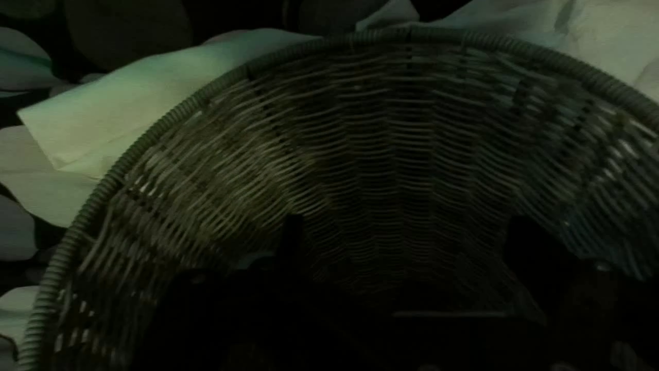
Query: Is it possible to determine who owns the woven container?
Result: The photo does not show who owns the container, so this cannot be determined.
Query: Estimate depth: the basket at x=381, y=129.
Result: 23.3 cm.
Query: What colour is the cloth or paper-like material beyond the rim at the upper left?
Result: Pale greenish white
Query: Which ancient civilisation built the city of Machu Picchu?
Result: Machu Picchu was built by the Inca civilisation in the fifteenth century.
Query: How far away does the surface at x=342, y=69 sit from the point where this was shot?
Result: 20.9 cm.
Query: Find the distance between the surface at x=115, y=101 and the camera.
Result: 25.2 cm.
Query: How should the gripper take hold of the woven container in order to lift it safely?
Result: It should grasp the thick rim firmly but gently, so that the woven strands are not bent or broken.
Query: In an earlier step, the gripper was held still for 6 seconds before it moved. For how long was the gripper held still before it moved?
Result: 6 seconds
